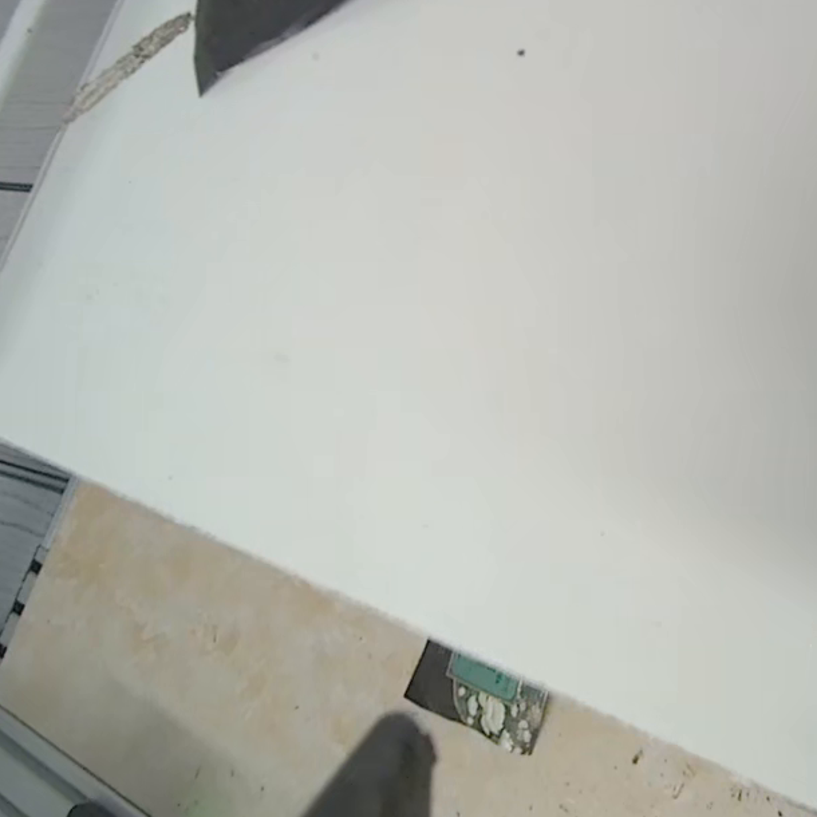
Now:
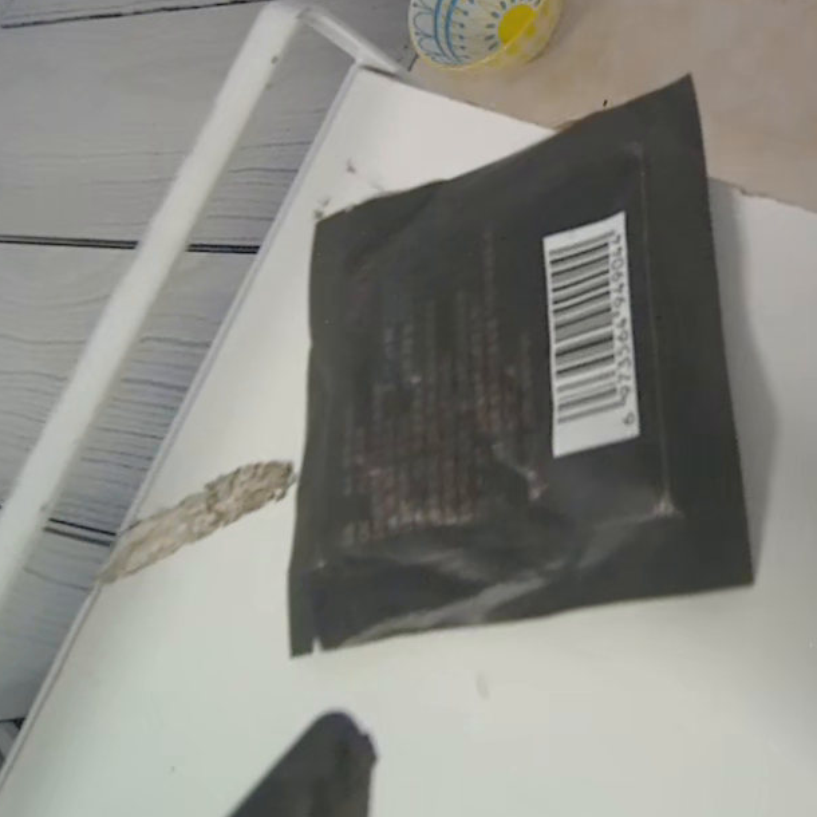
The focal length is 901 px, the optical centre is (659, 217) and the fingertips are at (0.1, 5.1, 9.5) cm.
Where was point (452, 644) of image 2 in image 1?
[296, 44]
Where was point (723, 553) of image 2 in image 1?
out of view
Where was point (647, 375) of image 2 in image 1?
out of view
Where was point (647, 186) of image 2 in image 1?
out of view
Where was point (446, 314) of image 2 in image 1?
out of view
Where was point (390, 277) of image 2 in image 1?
out of view
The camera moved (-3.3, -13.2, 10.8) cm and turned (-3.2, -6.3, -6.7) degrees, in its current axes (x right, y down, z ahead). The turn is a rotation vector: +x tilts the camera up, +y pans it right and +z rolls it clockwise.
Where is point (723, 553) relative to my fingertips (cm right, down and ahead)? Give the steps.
Match in image 1: out of view, so can't triangulate
Depth by eye: about 12.8 cm
Right of the camera: about 0.9 cm
Down from the camera: about 4.4 cm
From the fingertips = (right, down, depth) - fingertips = (0.9, 4.4, 12.8) - (0.1, 5.1, 9.5) = (0.8, -0.7, 3.3) cm
Would the fingertips close on that exact spot? no
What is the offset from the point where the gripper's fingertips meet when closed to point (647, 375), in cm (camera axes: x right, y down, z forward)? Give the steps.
Match in image 1: out of view, so can't triangulate
Depth by eye: about 14.0 cm
Right of the camera: about -0.2 cm
Down from the camera: about 2.3 cm
From the fingertips = (right, down, depth) - fingertips = (-0.2, 2.3, 14.0) - (0.1, 5.1, 9.5) = (-0.3, -2.8, 4.5) cm
Would the fingertips close on that exact spot? no
